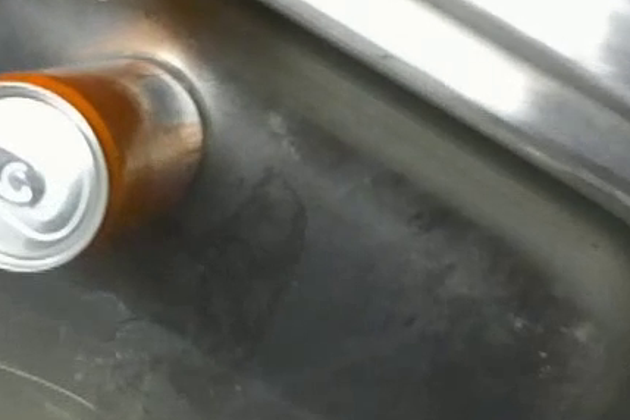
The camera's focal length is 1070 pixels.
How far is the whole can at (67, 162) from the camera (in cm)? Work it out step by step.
Physical size ≈ 5.3 cm
Edge pixels: (55, 69), (79, 254)
Apparent size = √((79 - 55)² + (254 - 69)²) = 187 px
Depth = focal length · physical size / apparent size = 1070 · 5.3 / 187 = 30.3 cm
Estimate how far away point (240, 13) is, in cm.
37.6
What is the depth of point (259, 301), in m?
0.413
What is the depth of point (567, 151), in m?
0.259
